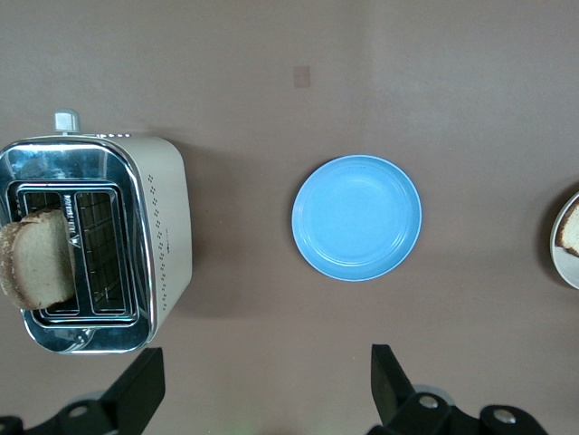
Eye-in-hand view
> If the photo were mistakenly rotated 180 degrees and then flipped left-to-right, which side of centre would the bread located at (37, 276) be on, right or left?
Left.
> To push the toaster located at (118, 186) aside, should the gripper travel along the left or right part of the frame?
Left.
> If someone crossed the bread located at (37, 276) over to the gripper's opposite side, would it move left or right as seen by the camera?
Right.
